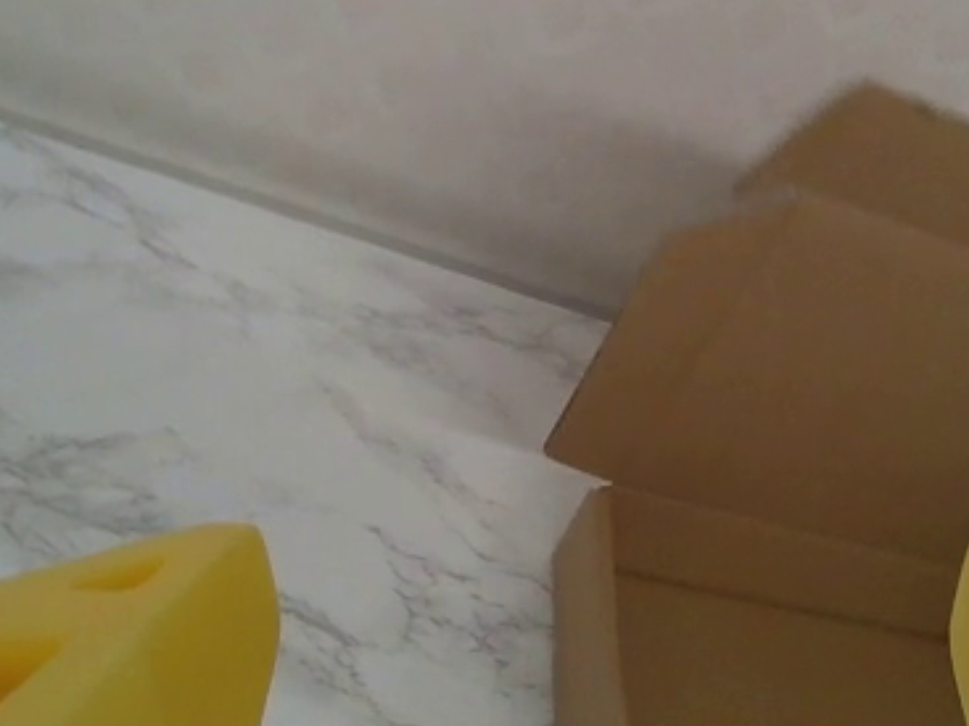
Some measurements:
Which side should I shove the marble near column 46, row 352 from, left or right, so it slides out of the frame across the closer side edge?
Right

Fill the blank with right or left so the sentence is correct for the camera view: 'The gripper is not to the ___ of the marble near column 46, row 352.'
Left

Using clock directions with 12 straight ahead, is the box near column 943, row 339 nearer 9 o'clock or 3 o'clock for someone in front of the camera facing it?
9 o'clock

